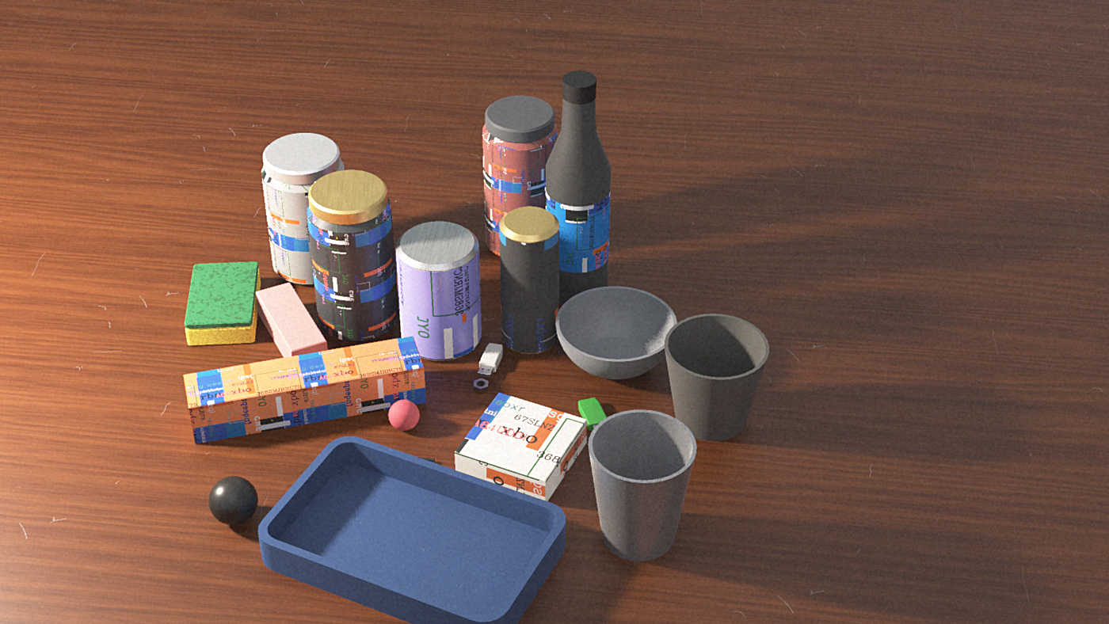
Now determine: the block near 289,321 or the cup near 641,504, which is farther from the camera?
the block
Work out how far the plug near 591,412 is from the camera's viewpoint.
1.48 meters
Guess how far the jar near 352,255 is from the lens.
1.50 meters
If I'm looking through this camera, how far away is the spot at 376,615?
1.31 meters
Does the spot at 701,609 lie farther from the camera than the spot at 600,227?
nope
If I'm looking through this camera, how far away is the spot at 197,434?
1.45 meters
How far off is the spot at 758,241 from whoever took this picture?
1.70 meters
